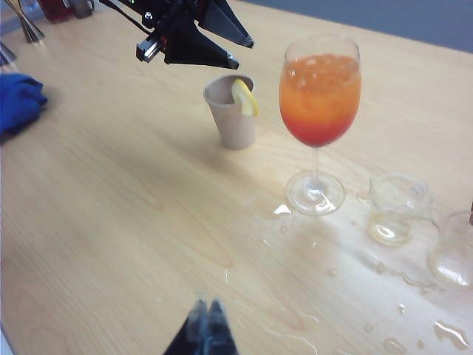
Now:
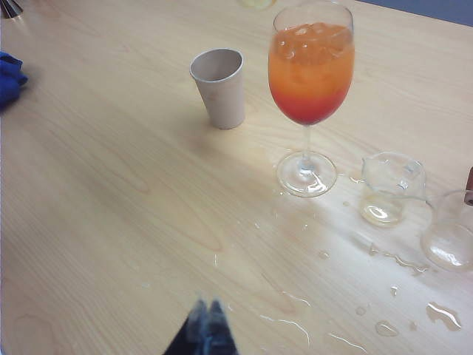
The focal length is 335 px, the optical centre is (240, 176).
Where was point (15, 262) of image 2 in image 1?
[32, 275]
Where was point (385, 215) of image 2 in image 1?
[392, 234]
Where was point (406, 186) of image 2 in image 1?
[412, 206]
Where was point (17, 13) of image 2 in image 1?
[38, 38]
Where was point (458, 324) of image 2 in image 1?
[465, 342]
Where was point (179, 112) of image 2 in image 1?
[192, 132]
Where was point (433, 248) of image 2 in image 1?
[440, 267]
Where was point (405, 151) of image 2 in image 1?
[411, 173]
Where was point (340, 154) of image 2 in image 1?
[347, 175]
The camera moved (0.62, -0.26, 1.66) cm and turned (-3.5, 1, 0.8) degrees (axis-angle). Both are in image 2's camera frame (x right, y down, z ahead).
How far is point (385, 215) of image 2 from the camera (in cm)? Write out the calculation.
In image 1: (392, 234)
Lens distortion: small
With the camera's turn undone = (392, 234) rotated by (3.5, -1, -0.8) degrees = (384, 211)
Disparity in y = 211 - 215 = -4 px, too small to triangulate
Estimated depth ≈ 37.9 cm
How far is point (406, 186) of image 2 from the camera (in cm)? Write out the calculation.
In image 1: (412, 206)
Lens distortion: small
With the camera's turn undone = (412, 206) rotated by (3.5, -1, -0.8) degrees = (404, 183)
Disparity in y = 183 - 186 = -3 px, too small to triangulate
Estimated depth ≈ 40.0 cm
